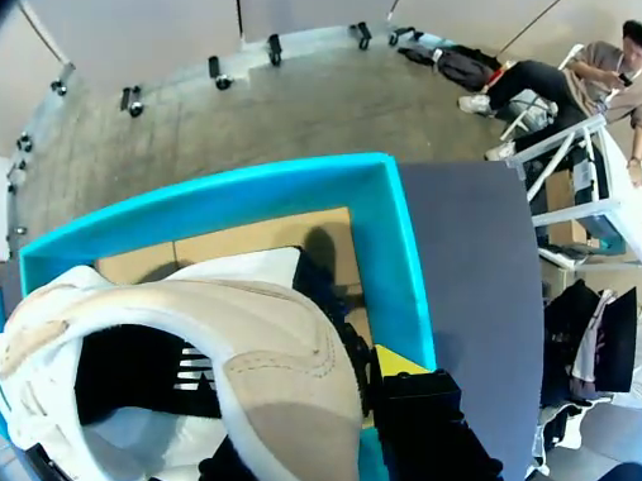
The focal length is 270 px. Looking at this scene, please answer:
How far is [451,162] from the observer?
0.340 meters

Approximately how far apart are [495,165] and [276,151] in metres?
0.942

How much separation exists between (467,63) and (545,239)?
114.8 centimetres

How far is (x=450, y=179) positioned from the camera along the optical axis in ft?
1.102

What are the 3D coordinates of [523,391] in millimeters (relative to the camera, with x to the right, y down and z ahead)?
(353, 272, 314)

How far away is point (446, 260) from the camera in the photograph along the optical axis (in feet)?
1.055

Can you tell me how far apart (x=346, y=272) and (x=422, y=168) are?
0.175 metres

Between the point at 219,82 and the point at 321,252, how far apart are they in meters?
1.201

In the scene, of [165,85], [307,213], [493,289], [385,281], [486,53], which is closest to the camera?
[385,281]

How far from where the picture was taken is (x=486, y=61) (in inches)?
48.55

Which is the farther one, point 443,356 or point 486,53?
point 486,53

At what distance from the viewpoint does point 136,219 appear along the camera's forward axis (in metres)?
0.174

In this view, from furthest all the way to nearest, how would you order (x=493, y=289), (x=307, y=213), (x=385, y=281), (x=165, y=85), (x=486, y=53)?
(x=486, y=53), (x=165, y=85), (x=493, y=289), (x=307, y=213), (x=385, y=281)

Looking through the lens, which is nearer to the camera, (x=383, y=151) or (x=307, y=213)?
(x=307, y=213)

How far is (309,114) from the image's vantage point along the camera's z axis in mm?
1152

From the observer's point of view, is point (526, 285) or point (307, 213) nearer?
point (307, 213)

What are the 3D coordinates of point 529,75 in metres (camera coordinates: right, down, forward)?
(0.953, -0.813, 0.784)

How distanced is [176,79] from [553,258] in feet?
7.748

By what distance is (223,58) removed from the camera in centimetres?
112.9

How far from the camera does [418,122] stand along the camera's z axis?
3.975ft

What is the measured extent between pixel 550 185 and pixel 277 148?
3.957ft

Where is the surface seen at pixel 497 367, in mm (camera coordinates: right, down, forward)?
(267, 198, 311)

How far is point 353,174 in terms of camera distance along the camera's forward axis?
7.59 inches
